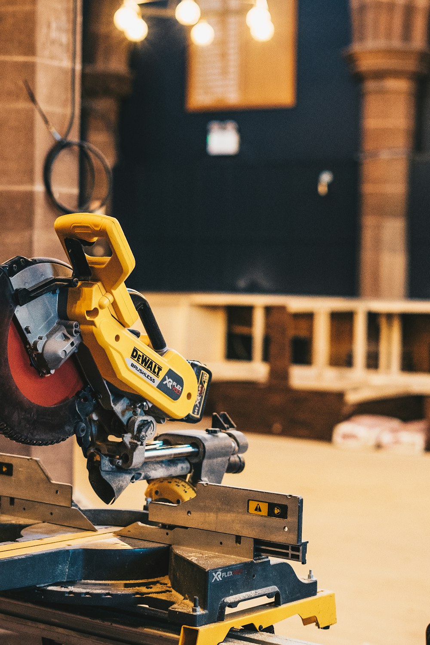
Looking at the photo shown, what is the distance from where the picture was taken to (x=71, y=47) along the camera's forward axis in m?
9.17

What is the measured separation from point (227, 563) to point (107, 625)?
0.43m

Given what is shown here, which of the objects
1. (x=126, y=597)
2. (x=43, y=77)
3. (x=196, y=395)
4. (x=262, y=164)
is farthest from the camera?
(x=262, y=164)

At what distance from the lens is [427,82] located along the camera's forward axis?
1953 centimetres

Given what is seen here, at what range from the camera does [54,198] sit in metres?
9.09

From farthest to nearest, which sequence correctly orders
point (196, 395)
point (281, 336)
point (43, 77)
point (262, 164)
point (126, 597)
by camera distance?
point (262, 164) → point (281, 336) → point (43, 77) → point (196, 395) → point (126, 597)

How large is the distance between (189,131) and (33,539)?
16643 mm

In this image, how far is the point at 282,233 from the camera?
2023 centimetres

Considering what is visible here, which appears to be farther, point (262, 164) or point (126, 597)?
point (262, 164)

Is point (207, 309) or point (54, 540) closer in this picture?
point (54, 540)

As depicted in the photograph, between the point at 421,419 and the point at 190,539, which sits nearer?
the point at 190,539

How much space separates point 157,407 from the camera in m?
5.31

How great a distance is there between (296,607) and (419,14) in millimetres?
14691

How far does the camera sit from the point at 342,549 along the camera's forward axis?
9.17 m

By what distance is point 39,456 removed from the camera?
879 centimetres

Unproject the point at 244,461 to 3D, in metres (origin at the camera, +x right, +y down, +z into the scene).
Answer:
(0.12, 0.56, 5.96)

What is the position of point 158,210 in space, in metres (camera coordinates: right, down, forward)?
(-0.80, -1.57, 20.97)

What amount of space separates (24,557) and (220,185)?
635 inches

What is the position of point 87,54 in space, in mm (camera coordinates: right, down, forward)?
(-1797, -3791, 21018)

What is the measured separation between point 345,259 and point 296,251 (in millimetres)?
688

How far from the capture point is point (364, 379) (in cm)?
1741

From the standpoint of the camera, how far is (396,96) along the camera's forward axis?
62.7ft

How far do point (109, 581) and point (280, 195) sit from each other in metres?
15.4
